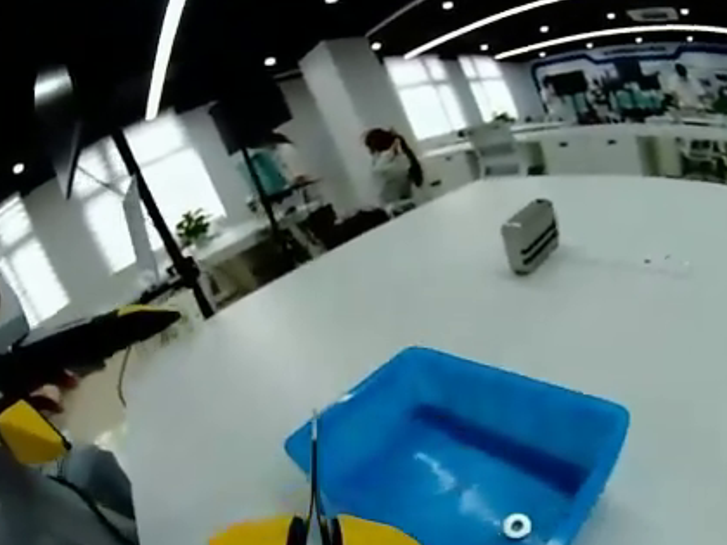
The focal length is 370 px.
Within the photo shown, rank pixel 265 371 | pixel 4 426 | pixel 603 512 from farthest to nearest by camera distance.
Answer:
pixel 265 371 > pixel 603 512 > pixel 4 426

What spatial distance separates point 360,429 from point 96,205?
4325mm

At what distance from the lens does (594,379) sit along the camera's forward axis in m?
0.232

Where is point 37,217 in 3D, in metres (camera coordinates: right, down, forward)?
(-3.536, -0.840, 2.842)

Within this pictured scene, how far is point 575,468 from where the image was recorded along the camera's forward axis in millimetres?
162

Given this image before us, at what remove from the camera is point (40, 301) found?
9.439 ft

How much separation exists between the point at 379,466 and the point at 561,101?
567.1 centimetres

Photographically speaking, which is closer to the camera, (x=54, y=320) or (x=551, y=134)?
(x=551, y=134)

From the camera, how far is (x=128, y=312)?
22.2cm

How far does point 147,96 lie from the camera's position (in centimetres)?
320.2

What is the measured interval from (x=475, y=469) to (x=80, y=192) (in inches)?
176.25

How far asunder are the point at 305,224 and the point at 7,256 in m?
3.506

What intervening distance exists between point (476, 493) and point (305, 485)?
4.84 inches

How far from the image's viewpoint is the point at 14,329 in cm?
16.6

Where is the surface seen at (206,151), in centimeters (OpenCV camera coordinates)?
(-182.0, -154.5, 398.7)

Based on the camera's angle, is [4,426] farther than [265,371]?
No

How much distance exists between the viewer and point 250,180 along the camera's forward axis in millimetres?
1918

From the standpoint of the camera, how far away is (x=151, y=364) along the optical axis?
0.579m

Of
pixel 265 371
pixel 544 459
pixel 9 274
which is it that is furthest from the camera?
pixel 9 274

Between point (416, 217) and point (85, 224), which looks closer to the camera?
point (416, 217)

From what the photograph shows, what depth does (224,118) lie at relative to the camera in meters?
1.775

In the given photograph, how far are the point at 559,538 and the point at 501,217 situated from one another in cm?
66.8

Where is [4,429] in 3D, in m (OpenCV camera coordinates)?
(-0.162, 0.063, 0.093)
